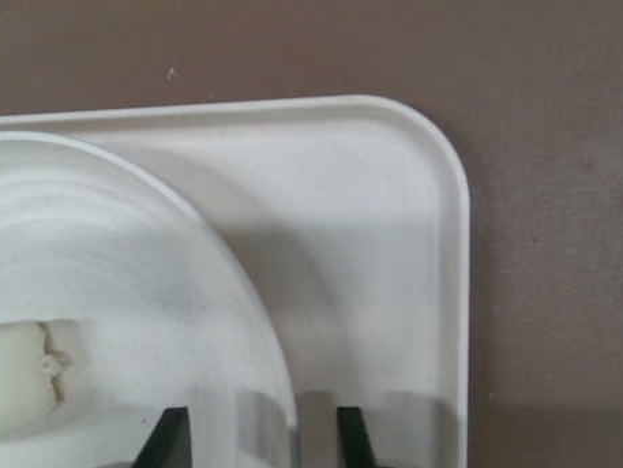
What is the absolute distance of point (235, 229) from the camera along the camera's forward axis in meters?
0.18

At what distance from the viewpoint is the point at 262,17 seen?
183 millimetres

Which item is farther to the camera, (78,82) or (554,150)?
(78,82)

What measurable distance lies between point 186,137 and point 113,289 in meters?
0.06

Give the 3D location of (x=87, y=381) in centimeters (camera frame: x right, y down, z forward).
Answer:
(-8.2, 5.4, 18.9)

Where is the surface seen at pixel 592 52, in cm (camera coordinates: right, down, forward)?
(8.5, -5.5, 16.2)

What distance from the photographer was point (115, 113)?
18.5cm

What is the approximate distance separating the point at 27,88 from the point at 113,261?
0.256ft

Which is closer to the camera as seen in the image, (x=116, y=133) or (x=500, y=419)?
(x=500, y=419)

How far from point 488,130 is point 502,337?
0.07 meters

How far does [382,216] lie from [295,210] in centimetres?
2.9

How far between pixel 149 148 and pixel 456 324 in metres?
0.12

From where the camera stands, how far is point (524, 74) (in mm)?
166

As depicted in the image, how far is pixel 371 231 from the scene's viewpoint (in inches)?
6.69

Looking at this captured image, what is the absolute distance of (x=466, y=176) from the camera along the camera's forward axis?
6.63 inches

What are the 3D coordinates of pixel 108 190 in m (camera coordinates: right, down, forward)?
(-0.071, -0.015, 0.182)

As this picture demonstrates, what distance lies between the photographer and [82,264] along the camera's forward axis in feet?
0.62

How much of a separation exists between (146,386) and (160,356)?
0.01m

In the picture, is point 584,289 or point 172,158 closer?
point 584,289

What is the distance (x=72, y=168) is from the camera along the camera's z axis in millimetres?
181

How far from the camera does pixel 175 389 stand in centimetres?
18.2
